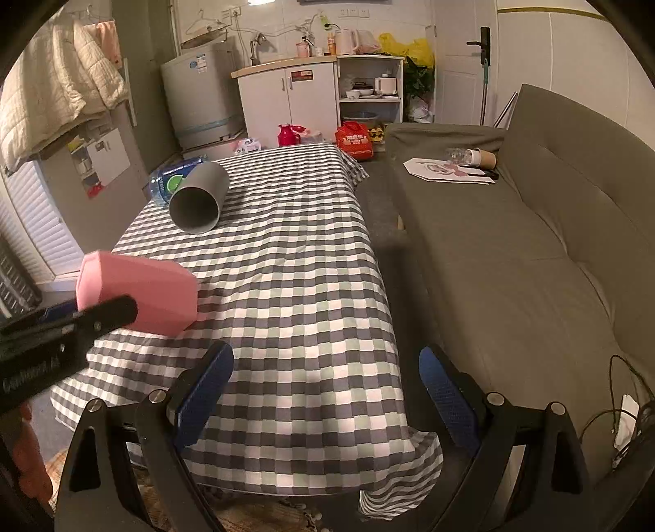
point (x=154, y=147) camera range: 133.0 cm.
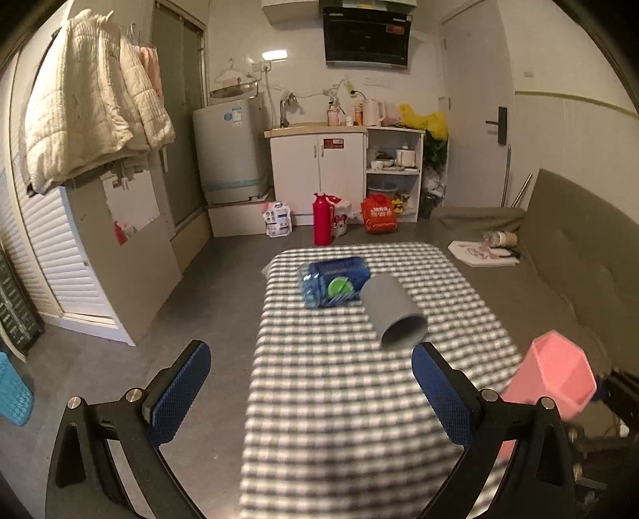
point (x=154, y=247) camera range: 116.1 cm.
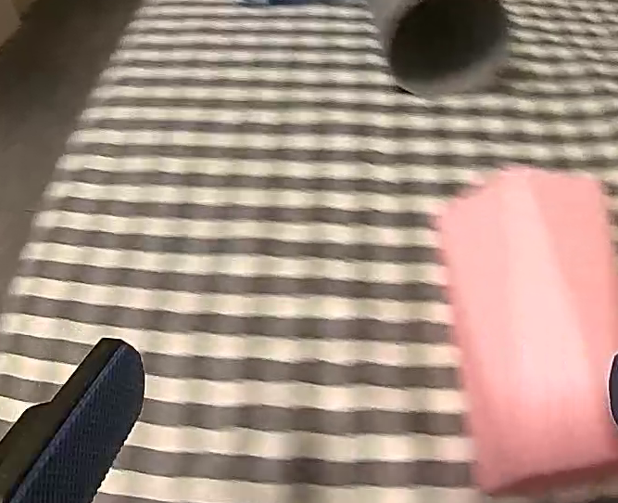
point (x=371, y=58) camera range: 32.2 cm.
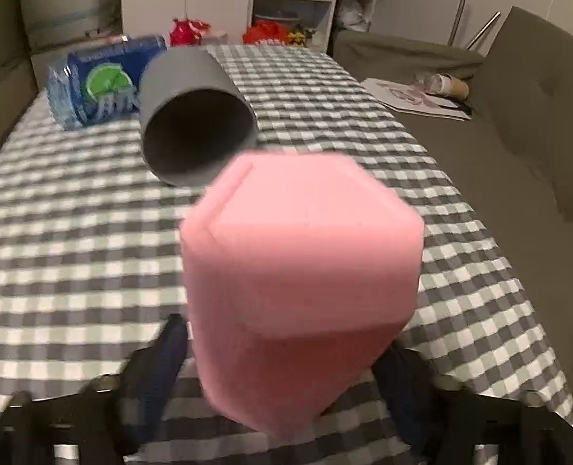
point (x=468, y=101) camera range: 94.9 cm.
